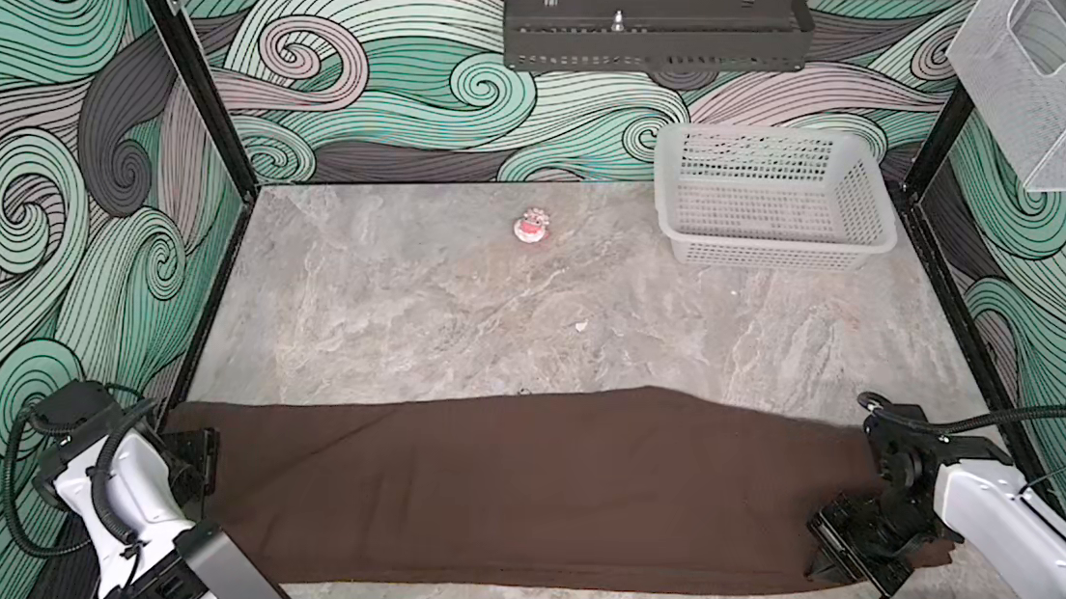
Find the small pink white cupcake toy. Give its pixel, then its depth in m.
(533, 228), 1.147 m
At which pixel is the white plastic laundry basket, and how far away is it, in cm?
(730, 196), 123.0 cm
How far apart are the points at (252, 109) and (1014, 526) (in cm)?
115.1
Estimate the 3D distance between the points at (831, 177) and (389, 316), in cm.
78.2
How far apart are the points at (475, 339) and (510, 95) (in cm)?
40.9
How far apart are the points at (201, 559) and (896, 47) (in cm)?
111.7
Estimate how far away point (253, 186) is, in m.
1.26
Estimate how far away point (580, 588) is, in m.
0.81
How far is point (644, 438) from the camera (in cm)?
92.6
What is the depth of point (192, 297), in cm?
110.5
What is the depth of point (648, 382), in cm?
99.4
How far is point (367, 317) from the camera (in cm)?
106.9
